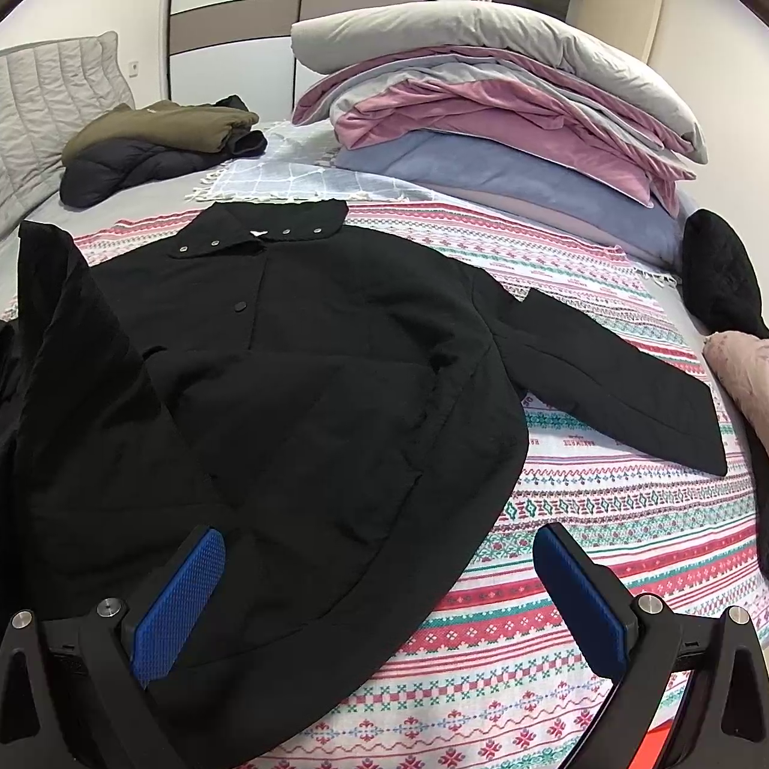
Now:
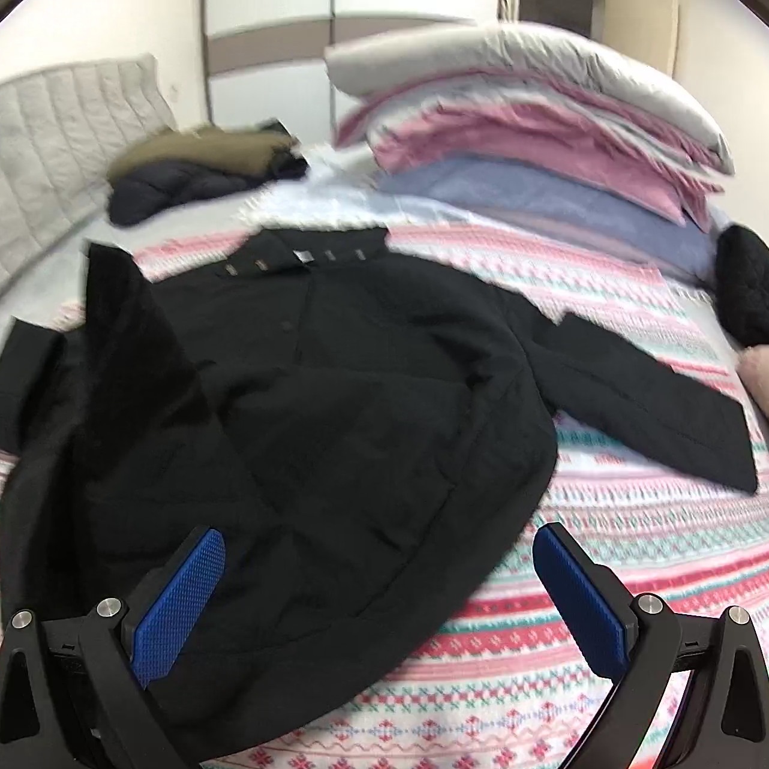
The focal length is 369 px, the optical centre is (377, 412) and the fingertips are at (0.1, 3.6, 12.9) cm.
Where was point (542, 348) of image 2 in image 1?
[508, 328]
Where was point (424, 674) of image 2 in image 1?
[401, 671]
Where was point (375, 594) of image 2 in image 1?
[345, 593]
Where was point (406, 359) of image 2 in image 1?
[366, 340]
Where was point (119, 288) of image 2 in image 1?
[56, 270]
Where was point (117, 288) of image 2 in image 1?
[53, 271]
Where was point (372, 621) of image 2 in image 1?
[343, 621]
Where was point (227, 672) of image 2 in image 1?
[199, 683]
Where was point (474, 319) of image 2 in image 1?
[436, 298]
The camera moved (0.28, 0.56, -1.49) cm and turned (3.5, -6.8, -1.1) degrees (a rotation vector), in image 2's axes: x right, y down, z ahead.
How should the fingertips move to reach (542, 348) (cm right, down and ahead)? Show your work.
Same point in image 1: (508, 328)
Lens distortion: too large to triangulate
Depth ≈ 32.6 cm
Right of the camera ≈ 15.8 cm
Down from the camera ≈ -6.1 cm
Offset = (right, down, depth) - fingertips = (15.8, -6.1, 32.6) - (0.1, 3.6, 12.9) = (15.7, -9.7, 19.7) cm
Between the fingers? no
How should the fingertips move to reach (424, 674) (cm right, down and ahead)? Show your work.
Same point in image 1: (401, 671)
Lens distortion: large, but it has little effect on this depth
Without the rotation = (401, 671) rotated by (-3.5, 6.8, 1.1) degrees = (442, 711)
Parallax in y = 711 - 674 = 37 px
Pixels from centre = 711 - 412 = 299 px
Depth = (focal length × move down - pixels from centre × move ahead) / parallax = (369 × 0.56 - 299 × (-1.49)) / 37 = (206.64 - (-445.51)) / 37 = 652.15 / 37 = 17.6 cm
Right of the camera ≈ 2.7 cm
Down from the camera ≈ 15.4 cm
Offset = (right, down, depth) - fingertips = (2.7, 15.4, 17.6) - (0.1, 3.6, 12.9) = (2.6, 11.8, 4.7) cm
Between the fingers? no
